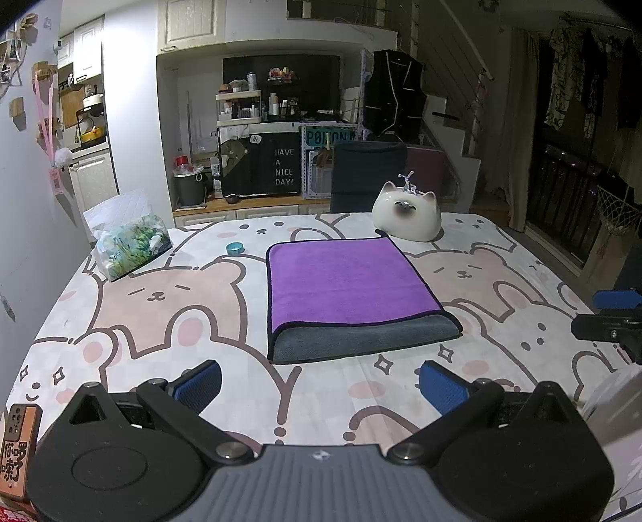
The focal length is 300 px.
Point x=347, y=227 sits 741 mm from the camera.
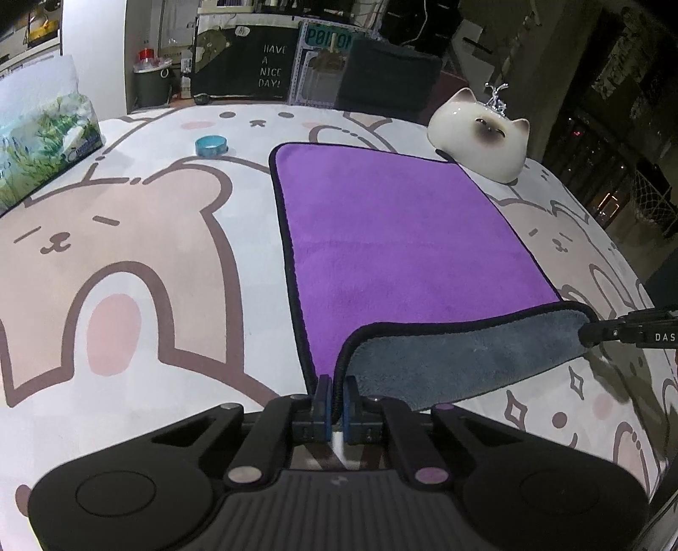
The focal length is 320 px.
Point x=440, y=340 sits 194 mm from the camera.
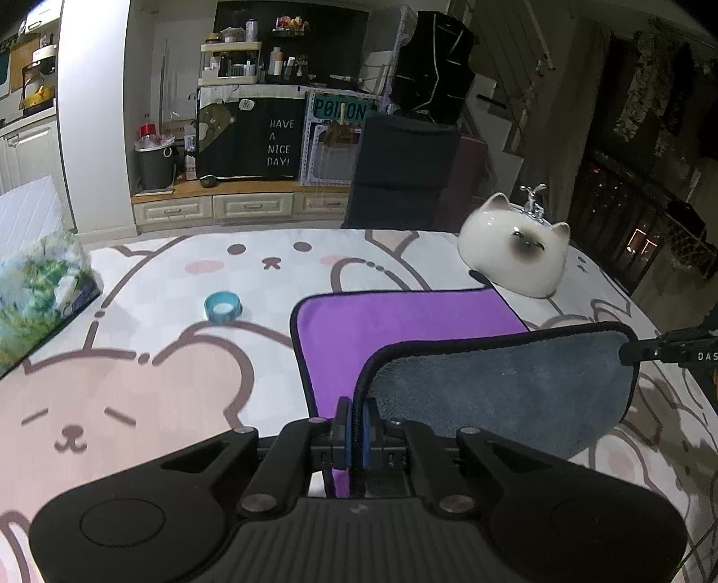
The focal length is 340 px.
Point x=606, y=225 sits 2324 mm from the camera.
